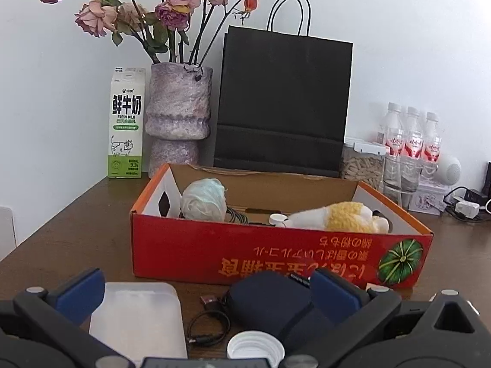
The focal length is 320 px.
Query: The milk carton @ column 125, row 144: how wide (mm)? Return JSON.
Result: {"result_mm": 66}
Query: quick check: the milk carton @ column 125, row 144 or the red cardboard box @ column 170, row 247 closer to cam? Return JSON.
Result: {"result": "red cardboard box"}
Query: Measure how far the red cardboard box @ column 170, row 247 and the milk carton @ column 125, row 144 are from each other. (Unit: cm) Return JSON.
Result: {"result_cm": 39}
